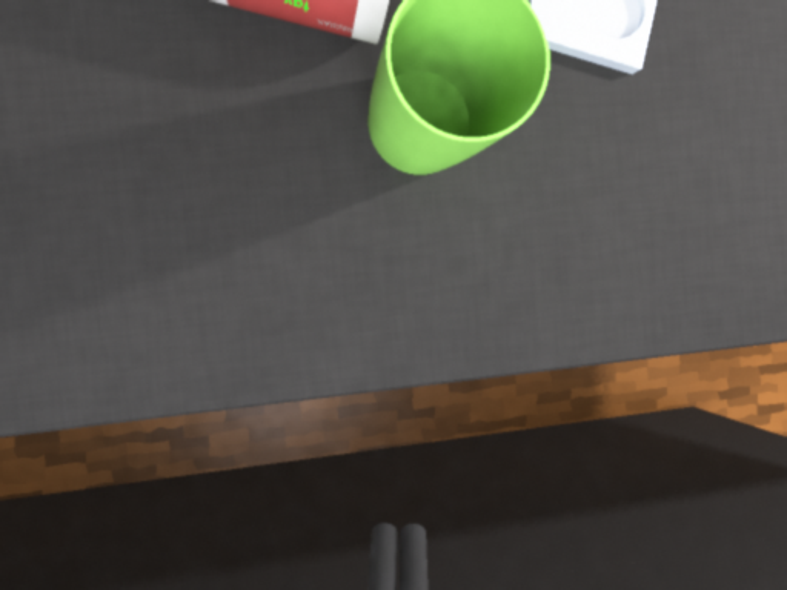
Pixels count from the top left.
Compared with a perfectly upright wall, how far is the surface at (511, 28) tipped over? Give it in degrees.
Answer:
1°
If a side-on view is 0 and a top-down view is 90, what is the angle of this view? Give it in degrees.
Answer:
81°
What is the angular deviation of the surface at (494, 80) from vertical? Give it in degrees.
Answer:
3°
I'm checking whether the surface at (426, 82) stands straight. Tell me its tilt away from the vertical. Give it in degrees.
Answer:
90°
